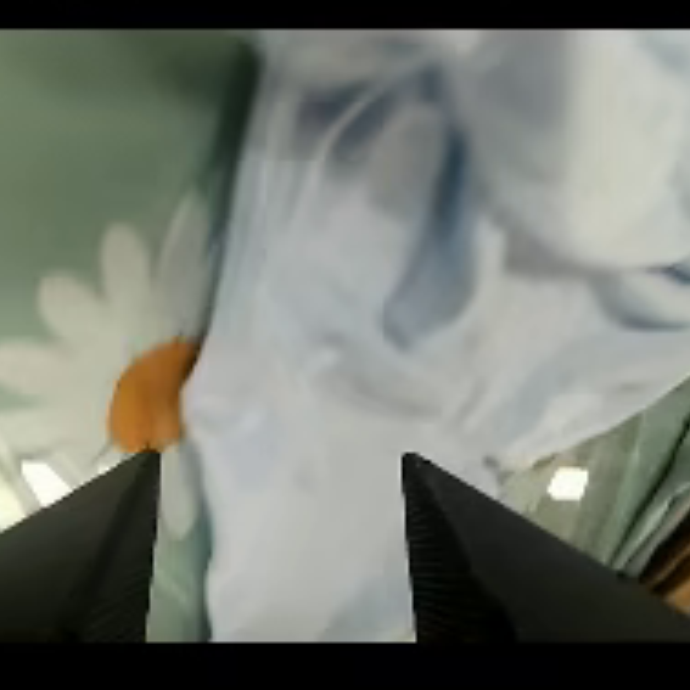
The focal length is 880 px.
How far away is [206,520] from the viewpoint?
290 millimetres

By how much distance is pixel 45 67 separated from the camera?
0.611ft

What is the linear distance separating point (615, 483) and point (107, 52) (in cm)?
54.5

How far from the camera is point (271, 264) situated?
263 millimetres

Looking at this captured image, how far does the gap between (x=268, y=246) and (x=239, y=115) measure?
0.044 metres

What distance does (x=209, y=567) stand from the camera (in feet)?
1.000

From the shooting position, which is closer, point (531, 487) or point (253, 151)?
point (253, 151)

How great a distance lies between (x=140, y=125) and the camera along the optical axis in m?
0.210

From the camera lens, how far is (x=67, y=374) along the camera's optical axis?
21.9 cm

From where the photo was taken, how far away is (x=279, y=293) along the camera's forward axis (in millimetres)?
271

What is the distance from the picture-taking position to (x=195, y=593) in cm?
30.5

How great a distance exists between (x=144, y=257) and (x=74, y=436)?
0.167ft

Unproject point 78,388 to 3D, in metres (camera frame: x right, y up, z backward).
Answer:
(-0.069, -0.011, -0.224)

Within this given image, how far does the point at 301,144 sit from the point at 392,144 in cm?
4.2

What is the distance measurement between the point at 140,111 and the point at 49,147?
0.026m

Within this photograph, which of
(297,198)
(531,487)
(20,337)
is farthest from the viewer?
(531,487)

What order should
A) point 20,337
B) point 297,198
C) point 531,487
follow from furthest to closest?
point 531,487
point 297,198
point 20,337

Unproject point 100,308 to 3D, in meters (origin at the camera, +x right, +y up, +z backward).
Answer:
(-0.062, 0.009, -0.219)

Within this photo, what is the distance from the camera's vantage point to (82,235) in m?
0.206

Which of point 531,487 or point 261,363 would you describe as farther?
point 531,487

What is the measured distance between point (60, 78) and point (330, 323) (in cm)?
13.3

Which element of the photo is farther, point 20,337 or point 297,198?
point 297,198

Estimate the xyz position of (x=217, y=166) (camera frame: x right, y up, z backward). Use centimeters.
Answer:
(-3.4, 4.7, -23.0)
